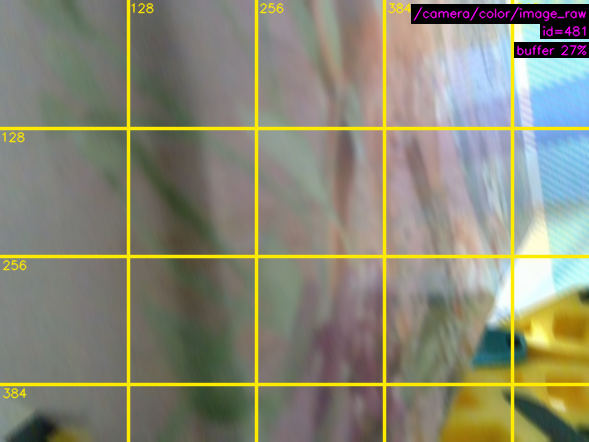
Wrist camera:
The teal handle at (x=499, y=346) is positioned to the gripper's right.
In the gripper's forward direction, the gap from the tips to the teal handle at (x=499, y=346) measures 0.025 m.
